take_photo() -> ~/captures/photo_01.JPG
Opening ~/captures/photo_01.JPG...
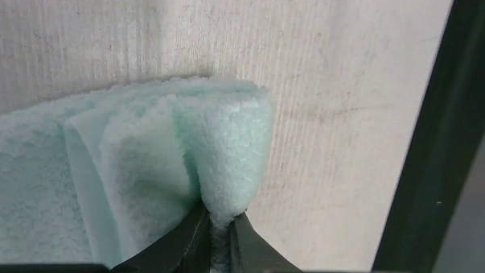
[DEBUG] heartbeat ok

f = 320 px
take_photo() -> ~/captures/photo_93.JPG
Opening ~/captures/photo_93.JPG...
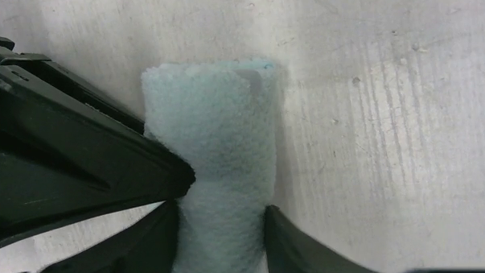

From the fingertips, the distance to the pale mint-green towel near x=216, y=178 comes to 1.9 cm.
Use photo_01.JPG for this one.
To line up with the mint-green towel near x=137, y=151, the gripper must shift left.
